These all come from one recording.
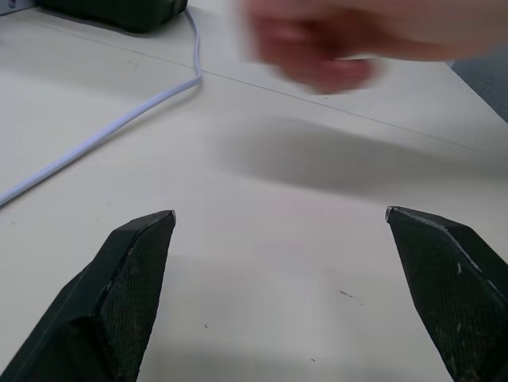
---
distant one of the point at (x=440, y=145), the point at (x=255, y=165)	point at (x=440, y=145)
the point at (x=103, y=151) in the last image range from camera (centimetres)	16.9
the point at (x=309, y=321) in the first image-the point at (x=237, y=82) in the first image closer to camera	point at (x=309, y=321) in the first image
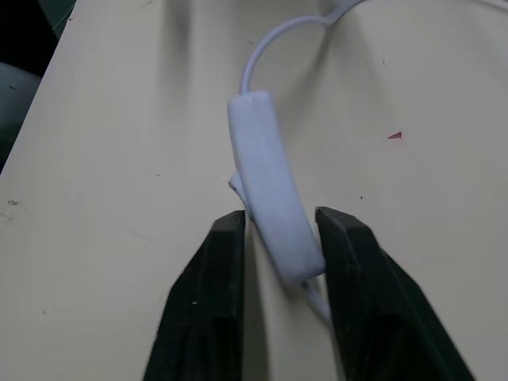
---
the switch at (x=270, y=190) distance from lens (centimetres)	8.8
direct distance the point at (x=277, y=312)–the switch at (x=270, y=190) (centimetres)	4.1
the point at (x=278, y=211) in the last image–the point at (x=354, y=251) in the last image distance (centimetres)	2.4
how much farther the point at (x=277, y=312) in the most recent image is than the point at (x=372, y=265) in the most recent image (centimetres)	3.3
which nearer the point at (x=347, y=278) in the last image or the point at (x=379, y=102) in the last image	point at (x=347, y=278) in the last image
